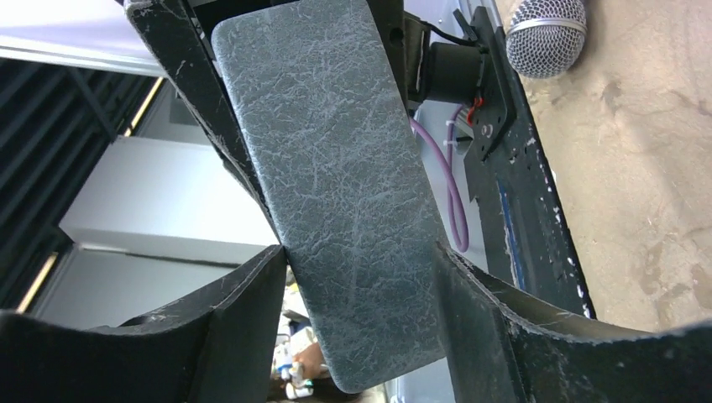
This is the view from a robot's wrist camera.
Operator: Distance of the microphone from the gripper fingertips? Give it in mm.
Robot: Approximately 202 mm
